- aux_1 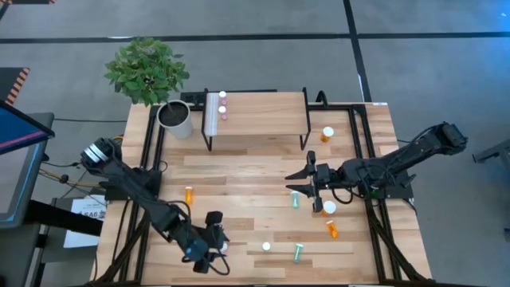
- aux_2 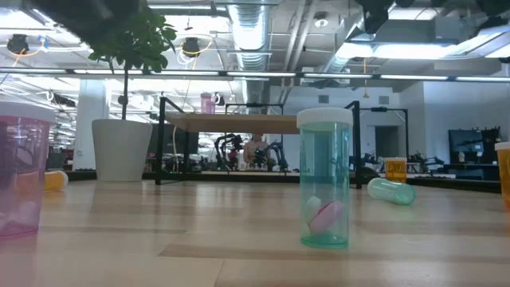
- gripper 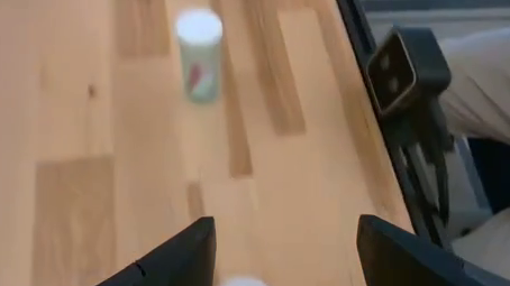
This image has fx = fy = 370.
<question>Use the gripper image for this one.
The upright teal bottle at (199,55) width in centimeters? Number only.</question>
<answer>2.3</answer>
